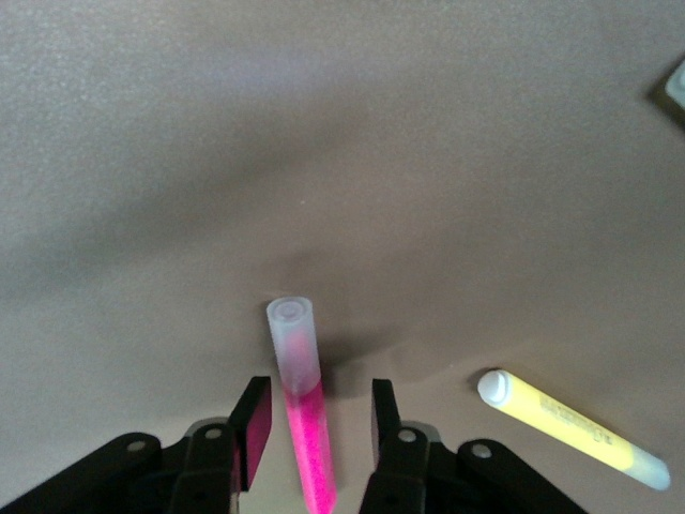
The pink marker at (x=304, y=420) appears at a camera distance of 16.6 cm.
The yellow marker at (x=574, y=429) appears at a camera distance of 18.2 cm.
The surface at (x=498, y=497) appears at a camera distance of 9.4 cm.
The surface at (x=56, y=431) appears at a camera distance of 17.7 cm.
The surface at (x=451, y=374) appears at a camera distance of 17.2 cm.
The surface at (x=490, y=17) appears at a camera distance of 10.2 cm.
